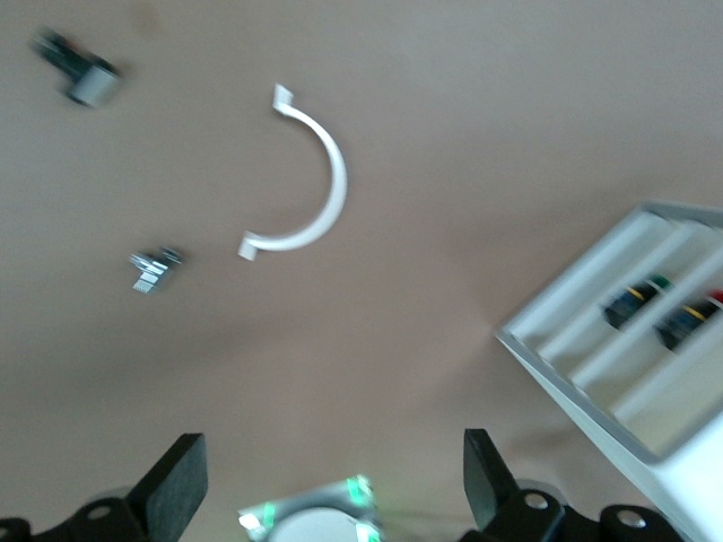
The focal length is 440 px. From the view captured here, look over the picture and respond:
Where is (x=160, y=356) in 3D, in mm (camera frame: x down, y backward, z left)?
(101, -548, 256)

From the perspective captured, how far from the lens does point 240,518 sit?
0.645m

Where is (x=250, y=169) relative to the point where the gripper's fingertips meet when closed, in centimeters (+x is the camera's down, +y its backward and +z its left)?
(-18.3, -33.6, 12.1)

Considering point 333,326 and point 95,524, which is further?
point 333,326

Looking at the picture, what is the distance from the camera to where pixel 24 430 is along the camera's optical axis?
545mm

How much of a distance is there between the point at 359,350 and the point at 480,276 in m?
0.192

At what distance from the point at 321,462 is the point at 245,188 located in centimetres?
40.5

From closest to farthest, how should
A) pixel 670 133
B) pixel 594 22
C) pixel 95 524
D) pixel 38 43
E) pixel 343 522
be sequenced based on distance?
pixel 95 524 < pixel 38 43 < pixel 594 22 < pixel 670 133 < pixel 343 522

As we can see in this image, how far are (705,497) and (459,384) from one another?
0.314 m

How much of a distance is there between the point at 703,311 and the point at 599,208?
0.625 feet

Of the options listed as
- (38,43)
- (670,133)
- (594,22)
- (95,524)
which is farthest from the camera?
(670,133)

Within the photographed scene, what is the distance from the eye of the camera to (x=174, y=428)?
1.908 ft

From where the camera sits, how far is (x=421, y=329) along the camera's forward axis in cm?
60.1

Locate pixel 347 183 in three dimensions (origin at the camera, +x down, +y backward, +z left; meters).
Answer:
(-0.110, -0.524, 0.021)

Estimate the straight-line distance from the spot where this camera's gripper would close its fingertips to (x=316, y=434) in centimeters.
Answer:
49.1

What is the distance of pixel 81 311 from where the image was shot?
1.686ft

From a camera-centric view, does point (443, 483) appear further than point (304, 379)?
Yes

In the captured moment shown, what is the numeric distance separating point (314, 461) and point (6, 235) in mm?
477

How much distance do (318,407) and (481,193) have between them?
363mm

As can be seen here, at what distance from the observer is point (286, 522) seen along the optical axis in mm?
654

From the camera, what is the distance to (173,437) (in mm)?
586

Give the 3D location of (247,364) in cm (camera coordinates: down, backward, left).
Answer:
(11.5, -57.2, 15.3)

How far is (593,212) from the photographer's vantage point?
0.593 metres

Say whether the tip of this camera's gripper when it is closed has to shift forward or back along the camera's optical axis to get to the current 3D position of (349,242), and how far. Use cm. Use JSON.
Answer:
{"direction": "forward", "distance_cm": 38.2}

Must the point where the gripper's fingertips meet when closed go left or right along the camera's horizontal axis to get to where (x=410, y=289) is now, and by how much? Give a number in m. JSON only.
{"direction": "right", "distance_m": 0.071}

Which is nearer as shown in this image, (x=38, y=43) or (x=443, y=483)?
(x=38, y=43)

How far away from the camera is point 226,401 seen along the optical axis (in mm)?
583
